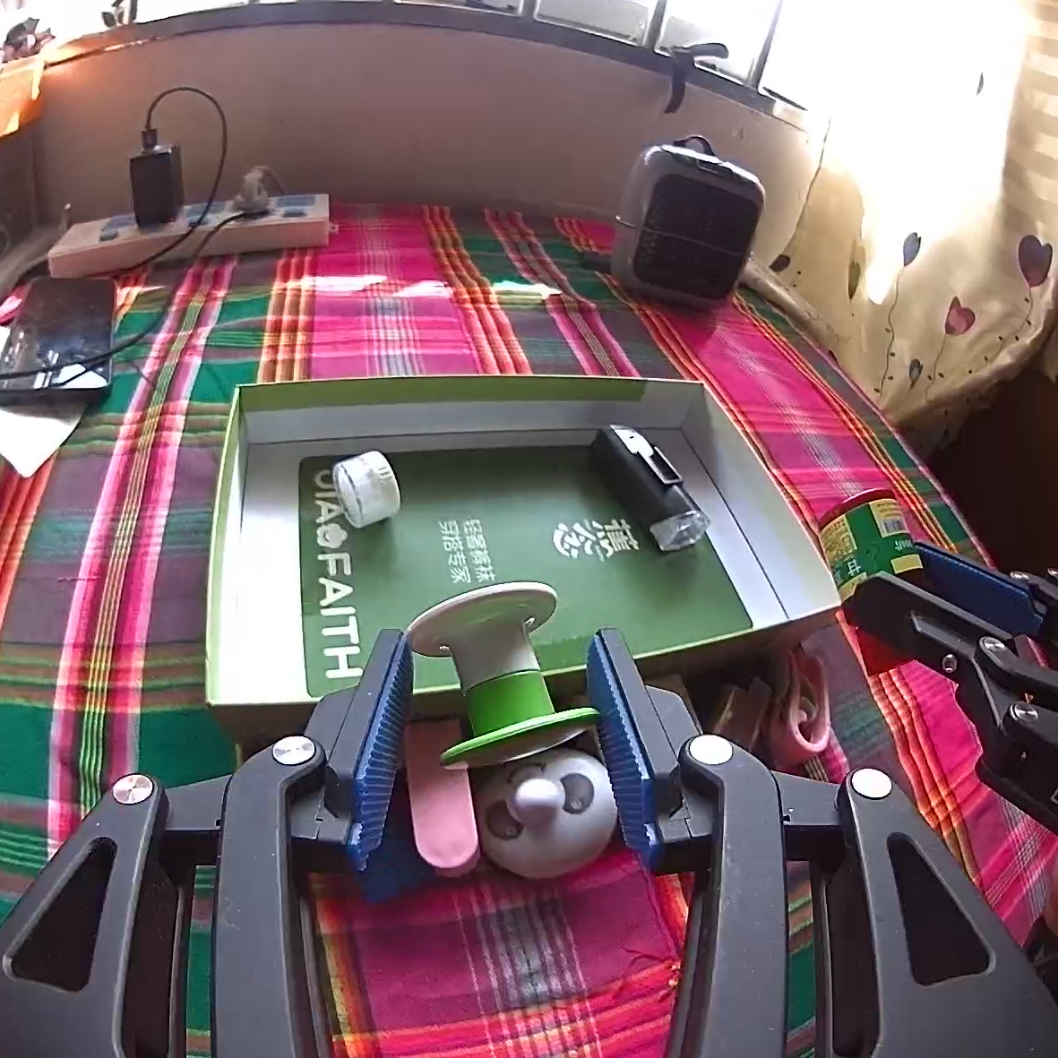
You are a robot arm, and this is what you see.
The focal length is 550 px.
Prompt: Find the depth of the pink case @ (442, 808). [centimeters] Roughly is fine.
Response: Approximately 14 centimeters.

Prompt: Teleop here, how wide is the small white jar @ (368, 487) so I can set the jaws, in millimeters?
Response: About 24 millimeters across.

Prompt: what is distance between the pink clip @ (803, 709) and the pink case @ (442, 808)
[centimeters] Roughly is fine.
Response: Approximately 15 centimeters.

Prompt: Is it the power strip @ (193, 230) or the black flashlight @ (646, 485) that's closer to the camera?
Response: the black flashlight

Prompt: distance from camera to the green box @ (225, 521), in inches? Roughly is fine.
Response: Its depth is about 7 inches.

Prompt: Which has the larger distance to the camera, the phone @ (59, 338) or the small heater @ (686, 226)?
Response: I think the small heater.

